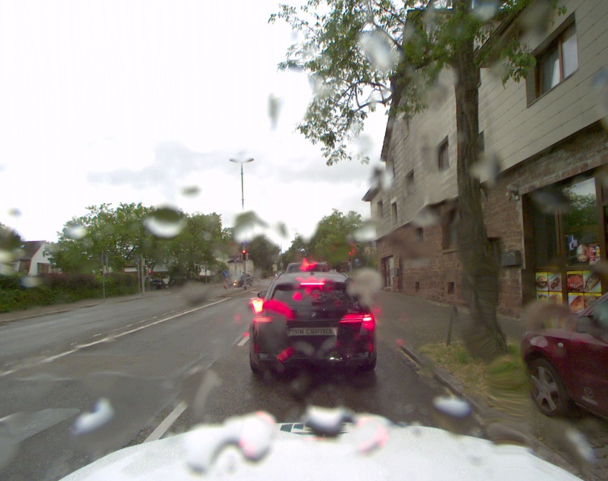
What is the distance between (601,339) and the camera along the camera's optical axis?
9.95ft

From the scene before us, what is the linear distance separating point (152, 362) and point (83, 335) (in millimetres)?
4506

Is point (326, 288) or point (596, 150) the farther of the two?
point (596, 150)

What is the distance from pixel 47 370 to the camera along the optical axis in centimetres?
650

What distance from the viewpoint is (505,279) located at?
10.4 metres

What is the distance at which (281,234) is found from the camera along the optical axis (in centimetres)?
7754

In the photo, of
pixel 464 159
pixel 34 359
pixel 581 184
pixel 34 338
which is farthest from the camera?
pixel 34 338

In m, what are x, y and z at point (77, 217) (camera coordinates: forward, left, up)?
(55.14, 30.36, 2.93)

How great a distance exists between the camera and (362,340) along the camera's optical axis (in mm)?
5309

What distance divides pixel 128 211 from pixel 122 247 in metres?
5.38

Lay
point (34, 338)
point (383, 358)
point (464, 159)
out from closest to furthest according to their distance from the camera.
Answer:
1. point (383, 358)
2. point (464, 159)
3. point (34, 338)

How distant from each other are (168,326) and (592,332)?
10406mm

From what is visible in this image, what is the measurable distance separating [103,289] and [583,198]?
25.4 metres

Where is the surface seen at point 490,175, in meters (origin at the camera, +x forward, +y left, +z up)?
(10.89, -4.97, 1.69)

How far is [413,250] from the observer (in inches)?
747

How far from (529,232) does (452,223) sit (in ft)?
17.7

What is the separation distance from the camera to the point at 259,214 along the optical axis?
3235 centimetres

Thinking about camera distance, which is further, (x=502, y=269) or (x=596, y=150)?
(x=502, y=269)

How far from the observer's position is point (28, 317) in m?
17.0

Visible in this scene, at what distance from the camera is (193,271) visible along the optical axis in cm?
5963

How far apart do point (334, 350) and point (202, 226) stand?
55433 mm

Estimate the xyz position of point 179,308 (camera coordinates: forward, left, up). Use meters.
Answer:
(17.11, 5.27, -2.87)

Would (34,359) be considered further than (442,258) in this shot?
No
